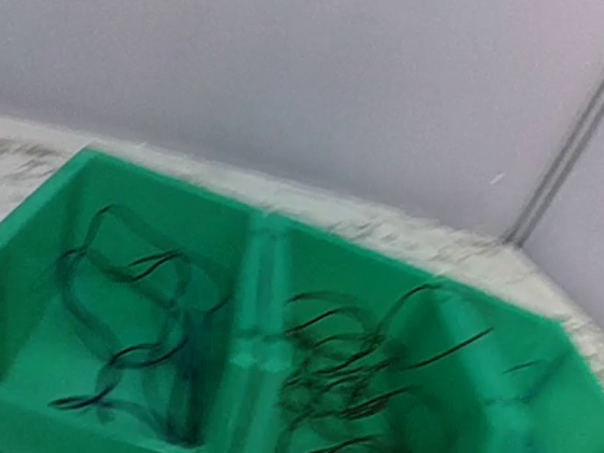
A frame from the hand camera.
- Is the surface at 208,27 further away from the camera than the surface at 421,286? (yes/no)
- yes
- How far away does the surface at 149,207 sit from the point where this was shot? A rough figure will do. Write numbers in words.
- twenty-nine centimetres
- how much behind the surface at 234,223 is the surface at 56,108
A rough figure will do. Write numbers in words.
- twenty centimetres
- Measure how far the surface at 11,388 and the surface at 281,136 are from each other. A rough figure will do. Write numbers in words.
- forty-five centimetres
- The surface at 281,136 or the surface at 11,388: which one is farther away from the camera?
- the surface at 281,136
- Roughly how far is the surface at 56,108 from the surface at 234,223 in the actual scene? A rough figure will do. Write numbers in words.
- thirty-three centimetres
